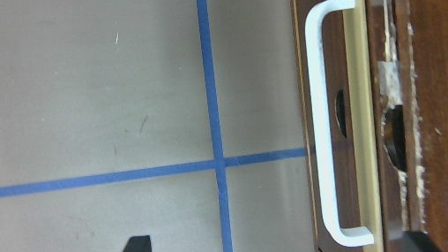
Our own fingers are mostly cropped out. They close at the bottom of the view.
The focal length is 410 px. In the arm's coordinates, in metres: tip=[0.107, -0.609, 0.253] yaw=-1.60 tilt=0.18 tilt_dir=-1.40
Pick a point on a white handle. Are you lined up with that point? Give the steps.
White handle: at (350, 237)
Going straight down, the gripper lands at: (211, 132)
Gap right in the picture ≈ 0.078 m
Gap up in the picture ≈ -0.048 m
Picture right, in the arm's axes = (cos(yaw), sin(yaw)) = (cos(-1.60), sin(-1.60)) = (-0.029, -1.000)
Picture up, in the arm's axes = (-sin(yaw), cos(yaw)) = (1.000, -0.029)
Move = gap right × picture right + gap up × picture up = 0.078 × (-0.029, -1.000) + (-0.048) × (1.000, -0.029) = (-0.050, -0.077) m
New position = tip + move = (0.107, -0.609) + (-0.050, -0.077) = (0.057, -0.686) m
Length of the move = √((-0.050)² + (-0.077)²) = 0.092 m
Lined up (within 0.02 m)? 0.092 ≥ 0.02, so no
